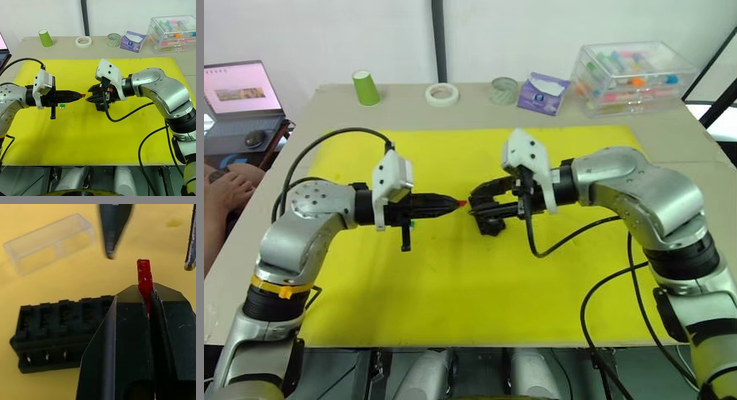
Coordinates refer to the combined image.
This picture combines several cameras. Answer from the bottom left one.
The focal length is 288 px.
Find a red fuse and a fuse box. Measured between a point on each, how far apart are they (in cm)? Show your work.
Red fuse: pixel (144, 279), depth: about 9.0 cm
Fuse box: pixel (58, 332), depth: about 20.1 cm
Difference in the image plane: about 6.3 cm
Depth difference = 20.1 - 9.0 = 11.1 cm
Total distance = sqrt(difference in the image plane^2 + depth difference^2) = sqrt(6.3^2 + 11.1^2) = 12.8 cm
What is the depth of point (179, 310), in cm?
7.3
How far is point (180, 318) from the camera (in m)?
0.071
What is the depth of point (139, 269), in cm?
9.4
